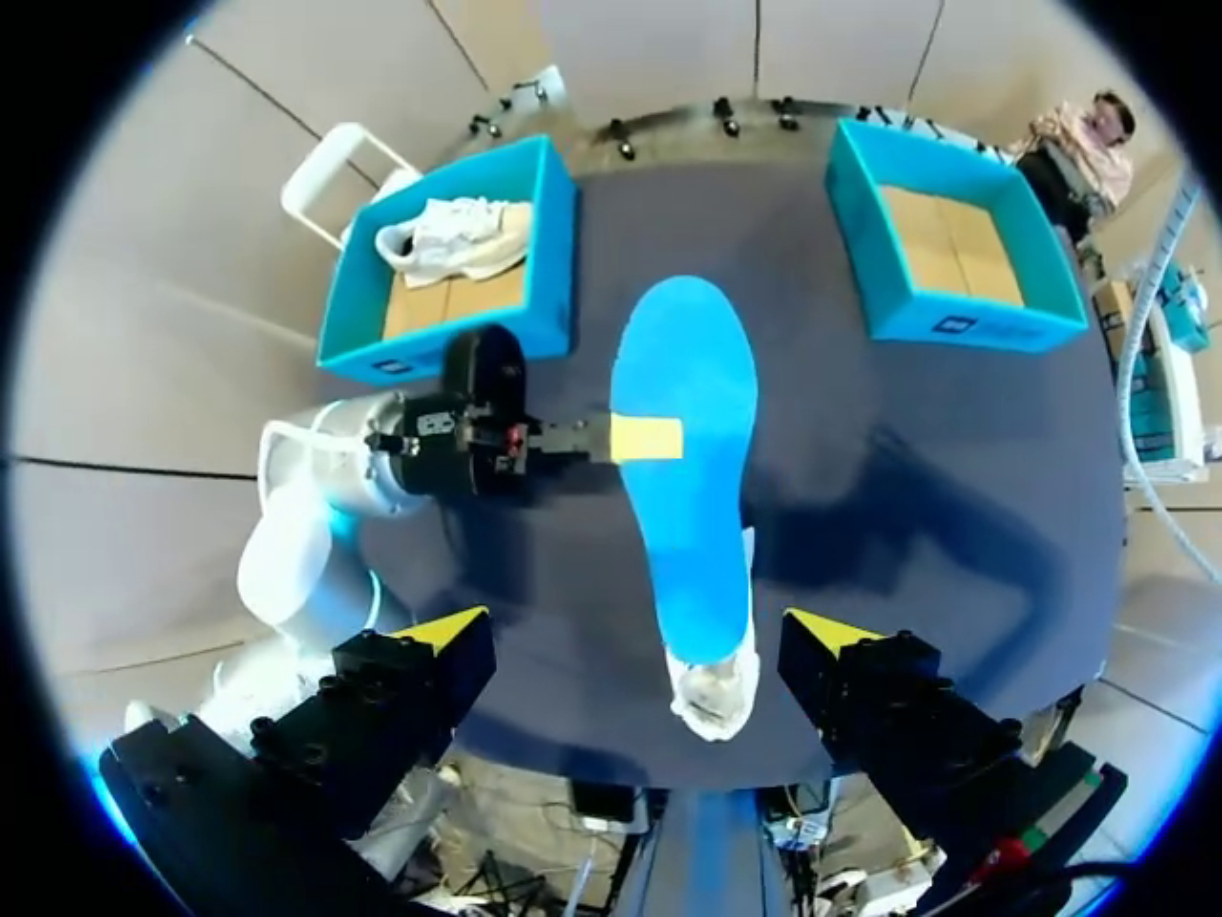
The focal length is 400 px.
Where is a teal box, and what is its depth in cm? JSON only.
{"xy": [524, 170], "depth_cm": 45.8}
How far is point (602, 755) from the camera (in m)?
0.486
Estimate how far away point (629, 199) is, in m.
0.523
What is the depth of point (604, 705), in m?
0.490
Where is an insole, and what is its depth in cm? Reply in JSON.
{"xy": [684, 363], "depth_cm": 23.4}
